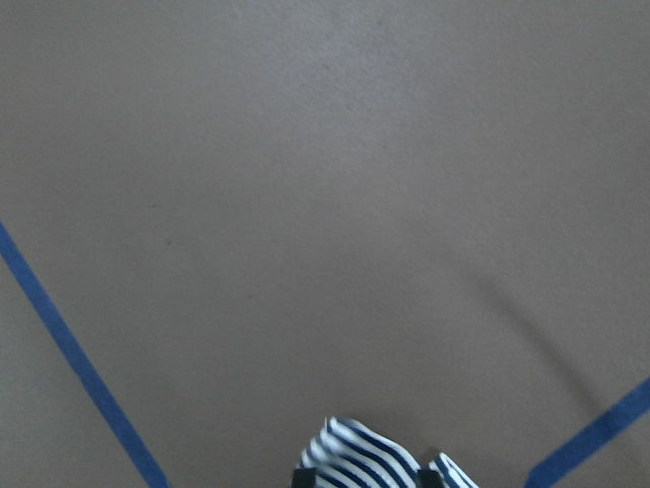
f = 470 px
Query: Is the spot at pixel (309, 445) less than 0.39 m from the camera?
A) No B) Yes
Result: B
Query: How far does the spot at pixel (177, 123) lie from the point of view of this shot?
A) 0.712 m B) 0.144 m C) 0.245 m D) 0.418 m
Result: C
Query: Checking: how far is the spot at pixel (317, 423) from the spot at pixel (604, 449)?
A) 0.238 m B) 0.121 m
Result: B
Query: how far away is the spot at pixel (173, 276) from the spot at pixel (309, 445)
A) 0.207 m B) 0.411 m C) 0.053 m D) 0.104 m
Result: D
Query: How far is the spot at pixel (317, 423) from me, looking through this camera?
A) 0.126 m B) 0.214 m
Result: B
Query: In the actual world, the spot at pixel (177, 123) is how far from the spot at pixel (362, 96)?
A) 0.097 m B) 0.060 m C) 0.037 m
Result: A
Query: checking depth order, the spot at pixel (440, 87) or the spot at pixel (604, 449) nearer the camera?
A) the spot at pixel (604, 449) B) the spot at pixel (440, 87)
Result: A
